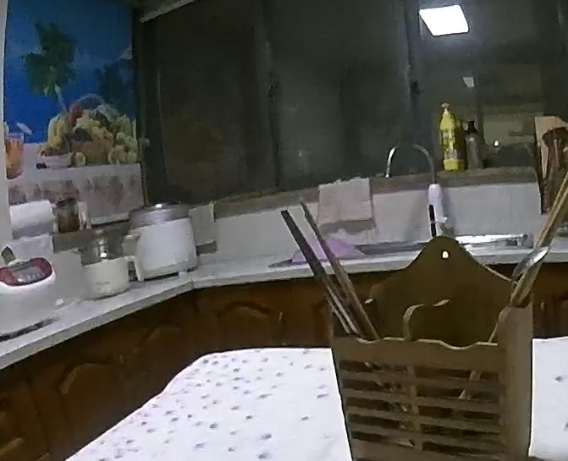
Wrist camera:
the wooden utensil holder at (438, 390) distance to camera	0.35 metres
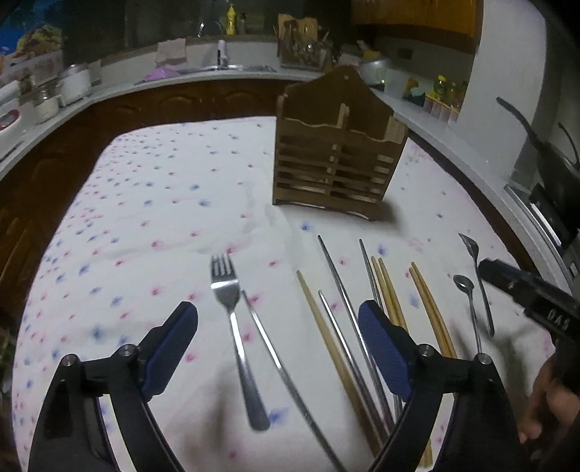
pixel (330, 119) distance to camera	0.27 metres
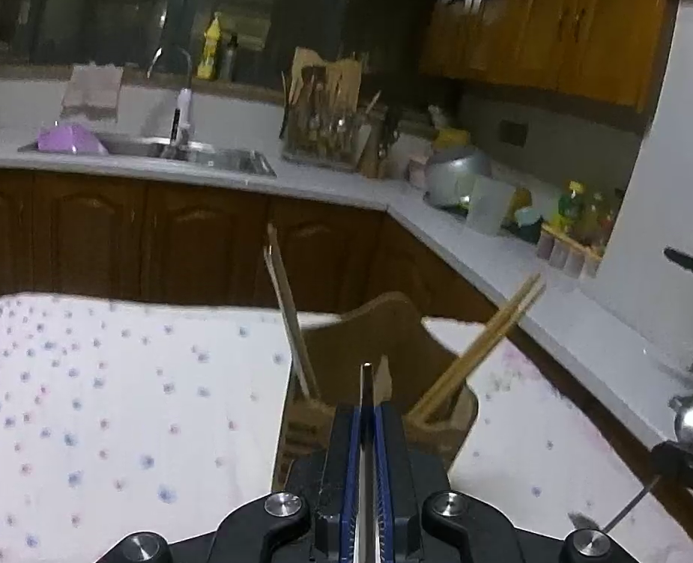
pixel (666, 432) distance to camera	0.50 metres
